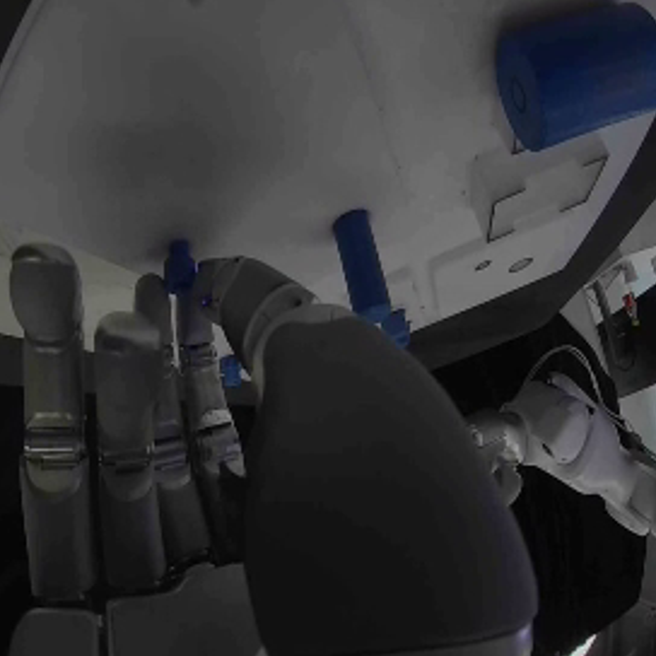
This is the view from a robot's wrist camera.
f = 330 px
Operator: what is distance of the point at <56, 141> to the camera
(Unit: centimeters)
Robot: The camera is separated from the point at <56, 141> by 6.1 centimeters.
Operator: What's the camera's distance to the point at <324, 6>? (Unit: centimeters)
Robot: The distance between the lens and the point at <324, 6> is 6.4 centimeters.
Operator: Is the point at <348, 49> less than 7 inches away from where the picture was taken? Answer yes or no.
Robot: Yes
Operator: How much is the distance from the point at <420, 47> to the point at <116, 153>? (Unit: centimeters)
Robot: The distance separating the point at <420, 47> and the point at <116, 153> is roughly 9.3 centimeters.
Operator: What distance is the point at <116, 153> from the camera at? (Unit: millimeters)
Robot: Seen from the camera, the point at <116, 153> lies at a depth of 74 millimeters.
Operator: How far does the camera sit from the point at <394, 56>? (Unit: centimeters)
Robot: The estimated depth of the point at <394, 56> from the camera is 8.8 centimeters.
